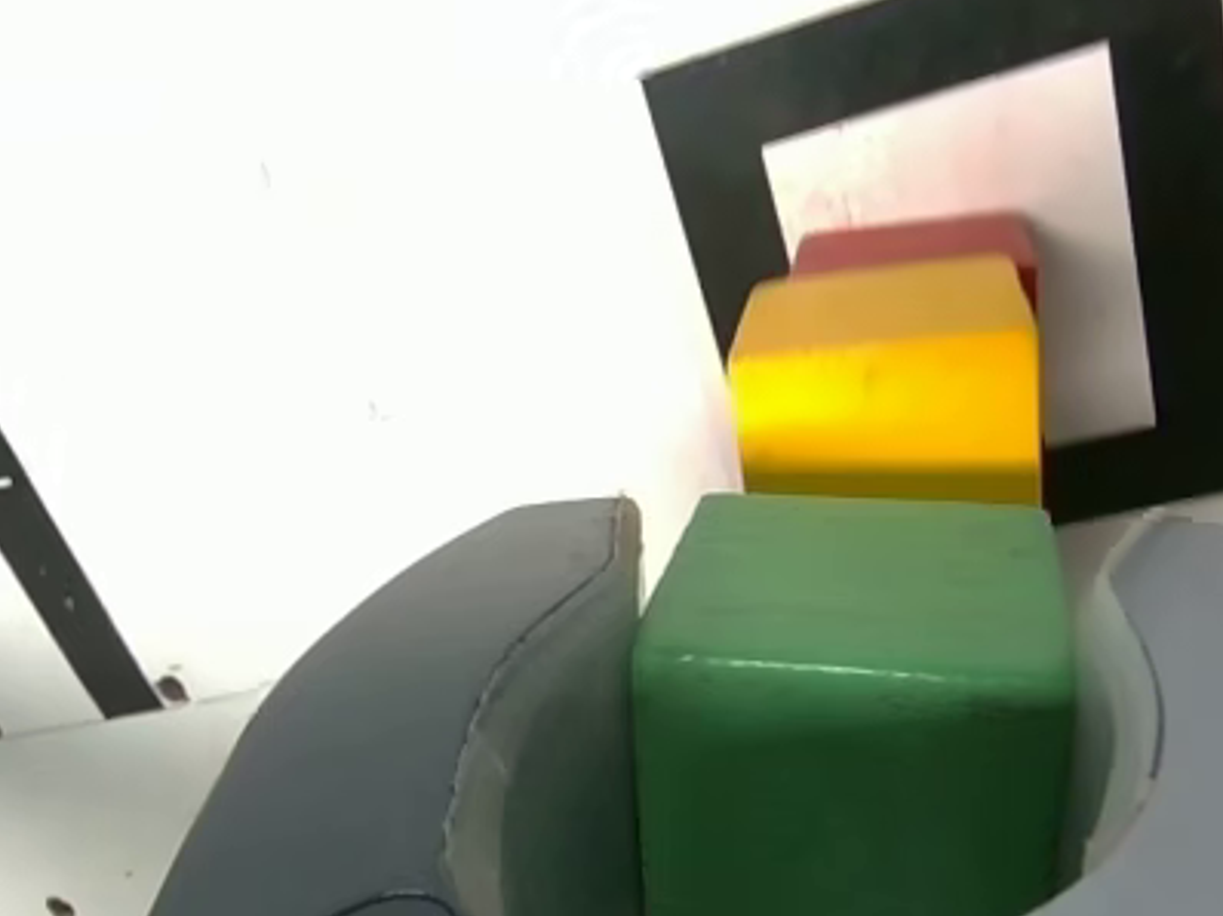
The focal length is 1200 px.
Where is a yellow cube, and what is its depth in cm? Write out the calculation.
Position in the image: (886, 382)
Edges: (733, 389), (1037, 380)
Apparent span = √((1037 − 733)² + (389 − 380)²) = 304 px
True span ≈ 3.9 cm
Distance = focal length × true span / apparent span = 1200 × 3.9 / 304 = 15.4 cm
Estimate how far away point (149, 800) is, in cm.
33.5
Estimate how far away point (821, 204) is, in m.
0.225
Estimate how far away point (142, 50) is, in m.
0.232
